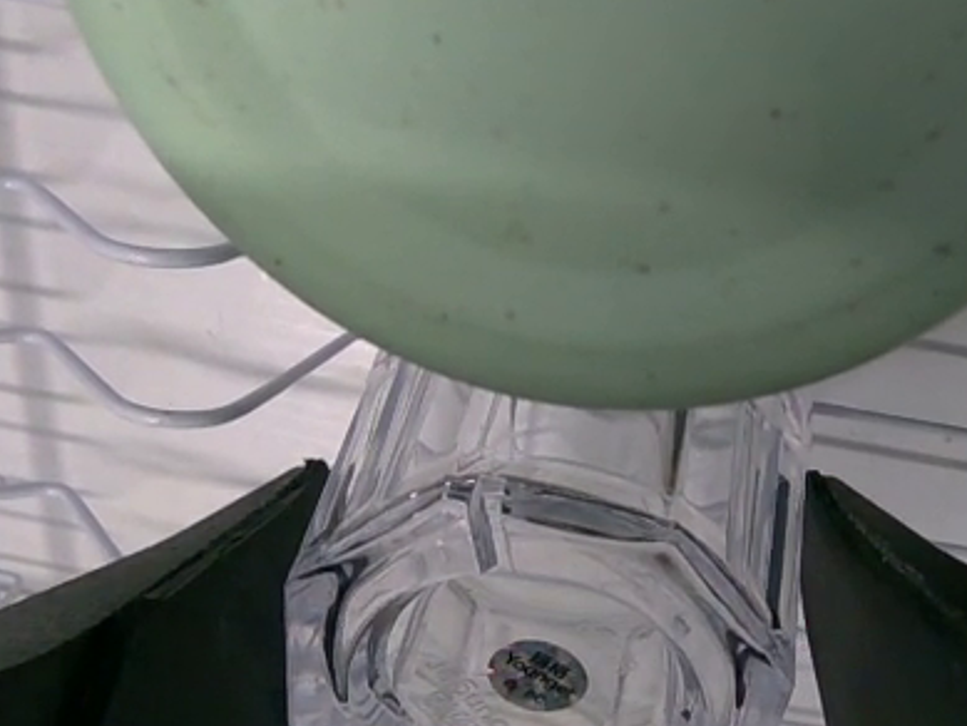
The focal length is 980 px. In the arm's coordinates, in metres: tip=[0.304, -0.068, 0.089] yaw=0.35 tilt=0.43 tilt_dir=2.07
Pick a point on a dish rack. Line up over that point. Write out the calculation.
Dish rack: pixel (55, 371)
Spot straight below the gripper: (564, 492)
Error right in the image ≈ -0.143 m
Error up in the image ≈ -0.028 m, ignoring height (the point only appears above the landing spot because of the viewpoint)
Image right, in the arm's axes = (cos(yaw), sin(yaw)) = (cos(0.35), sin(0.35)) = (0.939, 0.343)
Image up, in the arm's axes = (-sin(yaw), cos(yaw)) = (-0.343, 0.939)
Move = error right × image right + error up × image up = -0.143 × (0.939, 0.343) + (-0.028) × (-0.343, 0.939) = (-0.125, -0.075) m
Goal = tip + move = (0.304, -0.068) + (-0.125, -0.075) = (0.179, -0.143) m
Distance to move = √((-0.125)² + (-0.075)²) = 0.146 m
Already lined up (within 0.02 m)? 0.146 ≥ 0.02, so no
